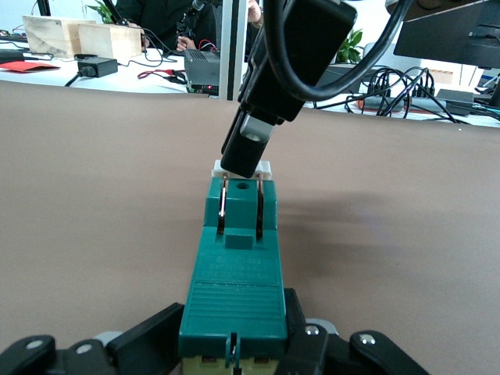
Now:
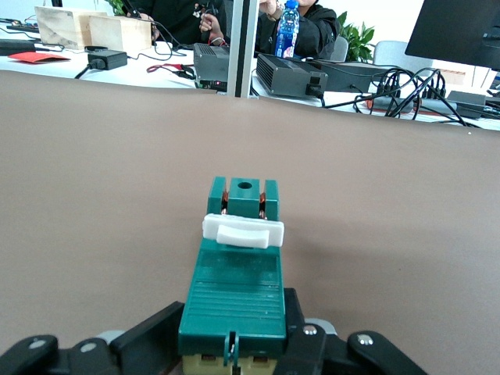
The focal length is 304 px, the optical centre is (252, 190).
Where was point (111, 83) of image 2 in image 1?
[102, 90]
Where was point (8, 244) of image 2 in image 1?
[0, 252]
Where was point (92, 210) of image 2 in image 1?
[86, 215]
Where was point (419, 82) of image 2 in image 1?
[409, 81]
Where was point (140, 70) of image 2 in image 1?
[131, 77]
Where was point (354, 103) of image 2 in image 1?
[345, 103]
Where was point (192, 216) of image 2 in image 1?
[188, 218]
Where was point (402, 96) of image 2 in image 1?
[392, 95]
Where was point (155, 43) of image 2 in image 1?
[145, 50]
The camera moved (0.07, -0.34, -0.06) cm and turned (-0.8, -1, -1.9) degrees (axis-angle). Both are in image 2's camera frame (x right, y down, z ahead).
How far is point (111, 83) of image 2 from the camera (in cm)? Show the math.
Match in image 1: (102, 90)
Lens distortion: small
Without the rotation = (102, 90) rotated by (0.8, 1, 1.9) degrees = (111, 81)
Shift in y = 81 - 83 = -2 px, too small to triangulate
Depth: about 55.4 cm
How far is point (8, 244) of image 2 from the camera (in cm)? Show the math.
Match in image 1: (0, 252)
Lens distortion: small
Without the rotation = (0, 252) rotated by (0.8, 1, 1.9) degrees = (8, 239)
Shift in y = 239 - 244 = -5 px, too small to triangulate
Depth: about 18.3 cm
